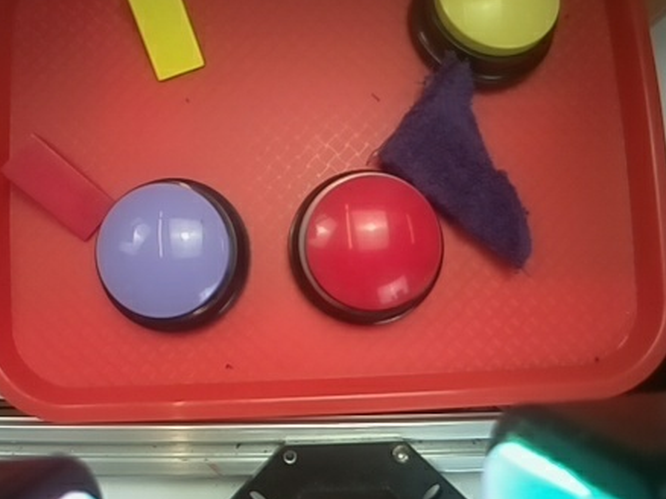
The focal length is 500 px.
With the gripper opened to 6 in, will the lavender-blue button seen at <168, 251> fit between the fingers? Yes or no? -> yes
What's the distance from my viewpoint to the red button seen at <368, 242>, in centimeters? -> Roughly 26.5 cm.
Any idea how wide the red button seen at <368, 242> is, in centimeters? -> About 8.3 cm.
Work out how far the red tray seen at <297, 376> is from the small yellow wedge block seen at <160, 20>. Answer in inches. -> Around 8.9 in, point to point.
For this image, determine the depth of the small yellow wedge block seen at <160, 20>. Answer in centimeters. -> Roughly 29.0 cm from the viewpoint.
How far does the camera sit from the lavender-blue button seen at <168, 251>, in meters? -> Roughly 0.261 m.
